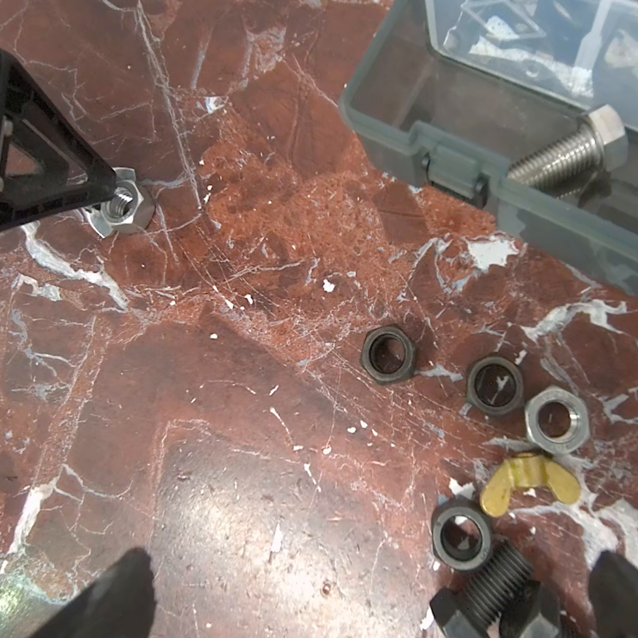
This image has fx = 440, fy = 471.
Which is farther from the tips of the gripper's fingers, the silver screw located at x=569, y=147 or the containers located at x=637, y=244?
A. the containers B. the silver screw
Answer:
B. the silver screw
From the silver nut located at x=556, y=421, is the containers located at x=637, y=244 down or up in the frame?
A. up B. down
Answer:
A. up
Horizontal centring check: should the silver nut located at x=556, y=421 move left or right, with the camera held still?
A. left B. right
Answer:
A. left
